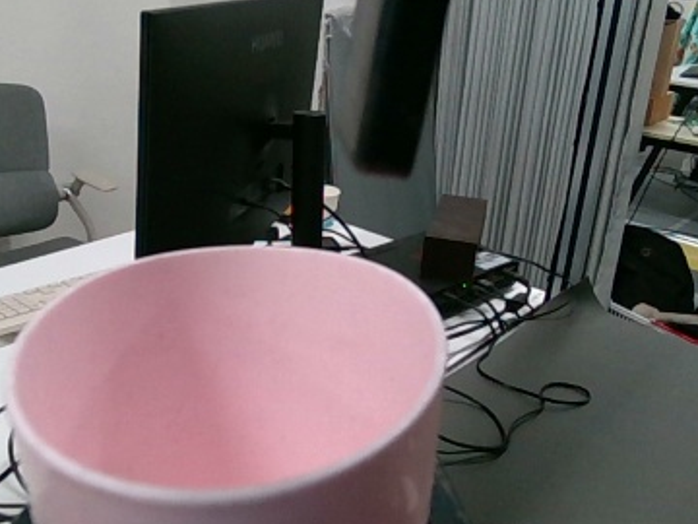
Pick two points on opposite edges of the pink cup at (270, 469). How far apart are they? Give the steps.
True span ~ 5.7 cm
Endpoints: (24, 469), (433, 469)
Span in the image = 433 - 24 = 409 px
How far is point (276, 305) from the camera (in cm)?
14.7
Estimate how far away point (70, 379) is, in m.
0.126
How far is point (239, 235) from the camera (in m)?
0.958
